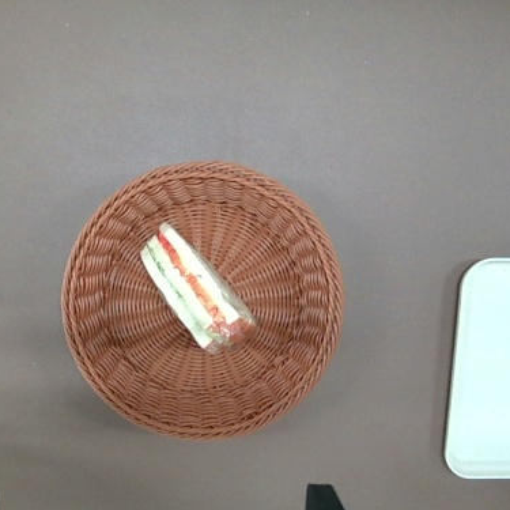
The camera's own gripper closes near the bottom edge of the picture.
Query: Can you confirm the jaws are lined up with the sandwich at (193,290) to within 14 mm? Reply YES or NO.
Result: NO
